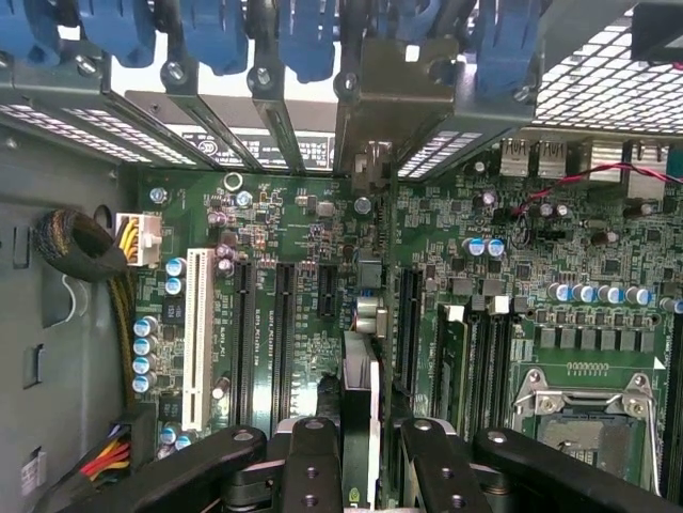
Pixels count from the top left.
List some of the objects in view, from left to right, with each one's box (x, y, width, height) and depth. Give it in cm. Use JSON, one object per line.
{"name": "blue plastic clip", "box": [78, 0, 78, 68], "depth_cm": 8.5}
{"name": "red wire", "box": [81, 444, 48, 31], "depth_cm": 18.2}
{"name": "white power connector", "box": [115, 213, 47, 54], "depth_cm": 18.9}
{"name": "blue capacitor", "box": [132, 372, 25, 21], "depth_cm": 20.2}
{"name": "blue capacitor", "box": [132, 335, 26, 21], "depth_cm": 20.1}
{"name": "blue capacitor", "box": [133, 315, 25, 23], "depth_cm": 20.2}
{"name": "green motherboard", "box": [137, 170, 546, 318], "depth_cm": 21.2}
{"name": "blue capacitor", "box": [165, 258, 22, 20], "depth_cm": 20.1}
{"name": "blue plastic clip", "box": [180, 0, 68, 76], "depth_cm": 8.4}
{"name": "white PCI slot", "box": [181, 248, 34, 184], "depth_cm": 19.8}
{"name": "black expansion slot", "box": [231, 262, 25, 162], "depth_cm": 20.5}
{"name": "black expansion slot", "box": [271, 264, 26, 172], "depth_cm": 20.8}
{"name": "blue plastic clip", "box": [279, 0, 57, 83], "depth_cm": 8.5}
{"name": "black expansion slot", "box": [317, 265, 21, 53], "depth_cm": 20.6}
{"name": "blue plastic clip", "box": [395, 0, 46, 43], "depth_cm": 8.9}
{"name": "black expansion slot", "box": [396, 269, 27, 129], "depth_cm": 20.7}
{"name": "blue plastic clip", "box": [474, 0, 66, 97], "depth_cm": 8.6}
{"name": "blue capacitor", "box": [486, 238, 19, 21], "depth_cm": 20.4}

